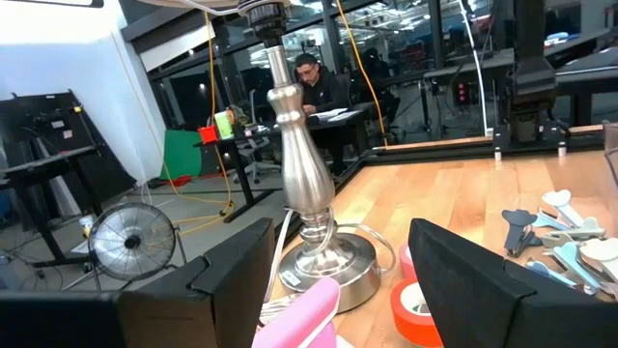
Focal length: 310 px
**Question:** Tell me the distance from the viewpoint to the red roll at (x=415, y=325).
**Answer:** 26.7cm

**Question:** Identify whether the red roll at (x=415, y=325) is left or right of the gripper in the image.
**Answer:** Right

